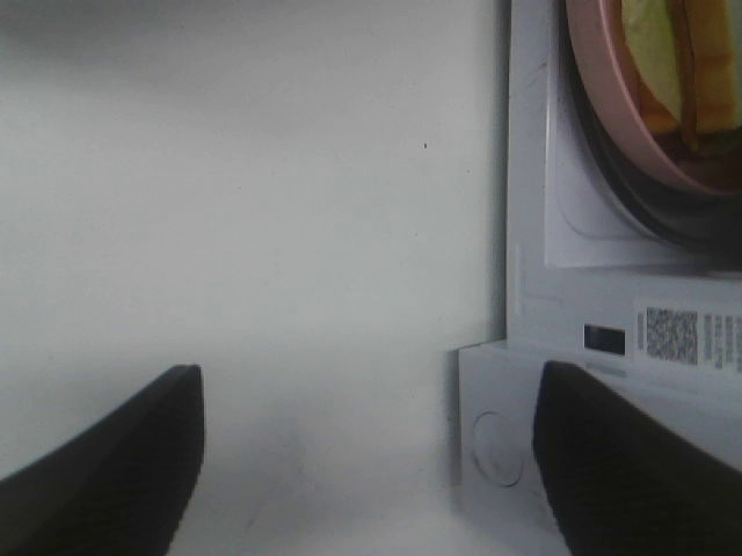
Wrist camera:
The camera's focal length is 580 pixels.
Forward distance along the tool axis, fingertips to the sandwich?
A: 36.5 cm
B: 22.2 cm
B
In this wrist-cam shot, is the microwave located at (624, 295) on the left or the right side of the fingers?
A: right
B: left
A
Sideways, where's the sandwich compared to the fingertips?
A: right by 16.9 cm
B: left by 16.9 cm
A
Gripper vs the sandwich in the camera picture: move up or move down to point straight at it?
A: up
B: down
A
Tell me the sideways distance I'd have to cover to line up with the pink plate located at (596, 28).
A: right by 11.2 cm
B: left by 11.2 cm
A
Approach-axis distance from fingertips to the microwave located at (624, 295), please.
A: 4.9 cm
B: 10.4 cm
B
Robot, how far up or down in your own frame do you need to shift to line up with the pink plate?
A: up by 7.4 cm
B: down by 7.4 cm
A
